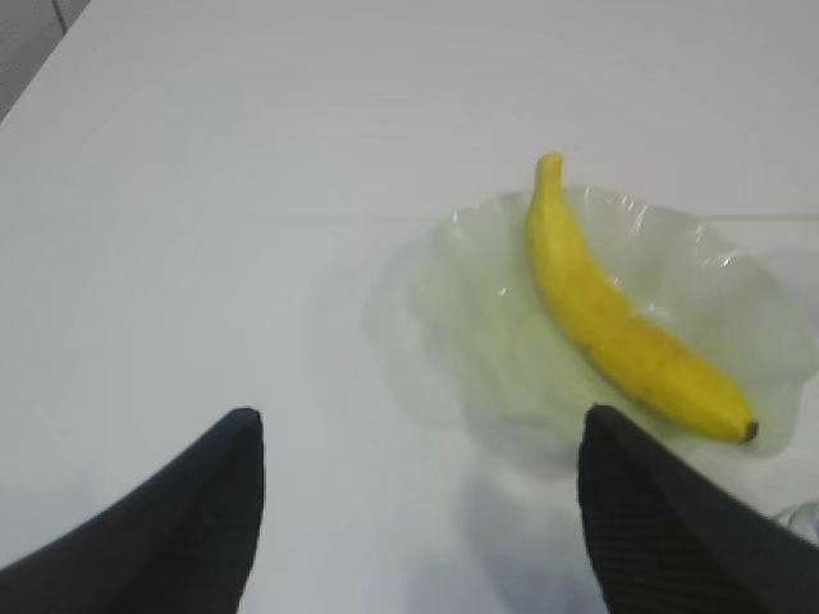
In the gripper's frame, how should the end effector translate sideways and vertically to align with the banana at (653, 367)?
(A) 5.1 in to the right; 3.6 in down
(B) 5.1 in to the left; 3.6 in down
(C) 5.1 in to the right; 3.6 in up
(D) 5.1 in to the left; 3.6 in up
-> A
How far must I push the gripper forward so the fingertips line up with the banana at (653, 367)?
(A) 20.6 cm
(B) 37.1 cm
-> A
